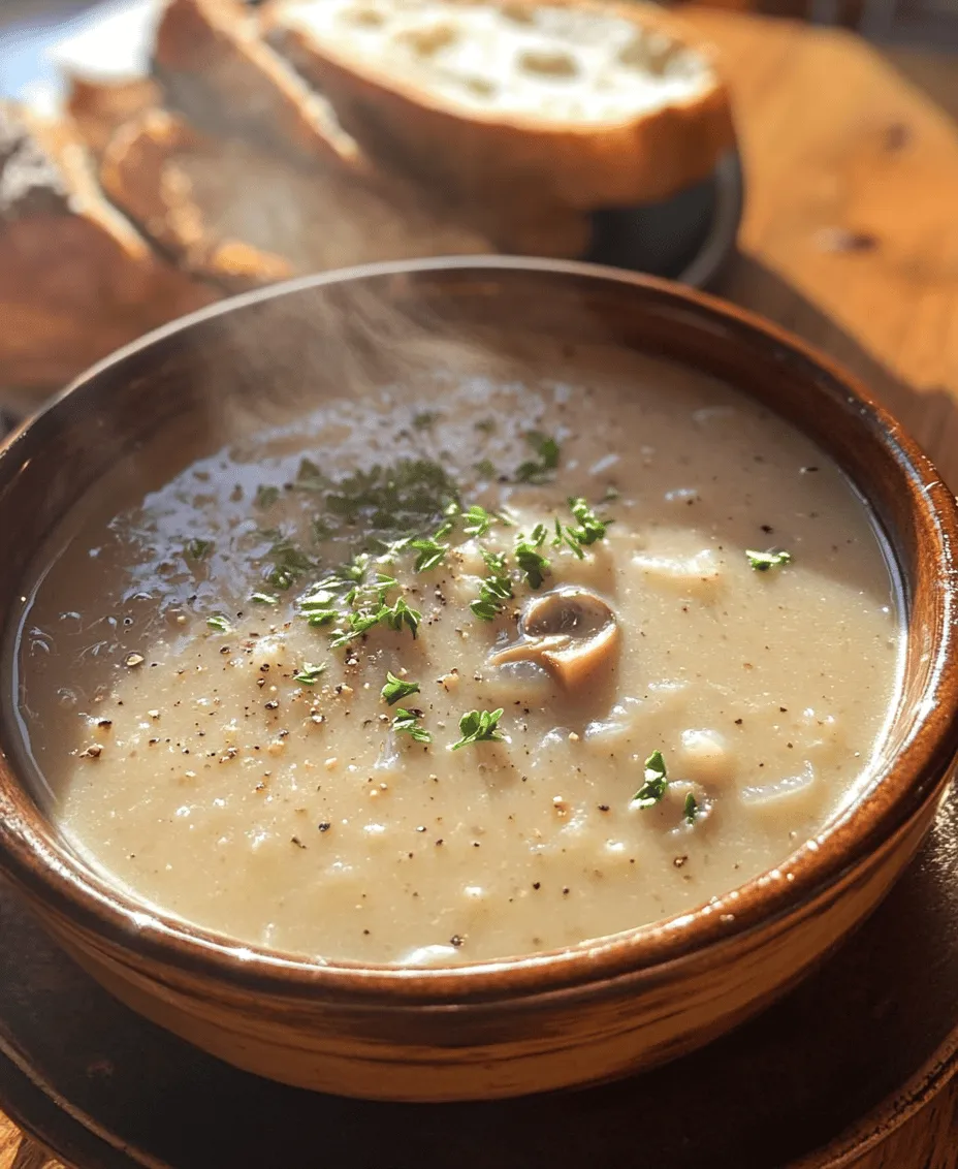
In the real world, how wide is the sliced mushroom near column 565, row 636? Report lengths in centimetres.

roughly 2.0 cm

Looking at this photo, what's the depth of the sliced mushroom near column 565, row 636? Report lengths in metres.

That's 0.285 m.

